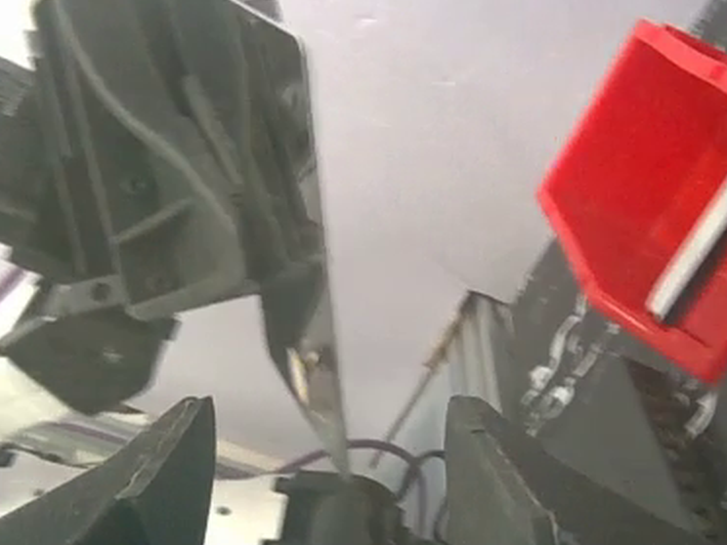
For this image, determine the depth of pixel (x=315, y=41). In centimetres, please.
68.0 cm
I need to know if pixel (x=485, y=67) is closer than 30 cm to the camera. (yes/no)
No
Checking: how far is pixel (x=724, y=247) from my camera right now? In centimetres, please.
37.5 cm
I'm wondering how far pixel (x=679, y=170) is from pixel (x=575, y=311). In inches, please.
5.4 in
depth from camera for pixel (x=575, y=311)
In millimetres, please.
603 mm
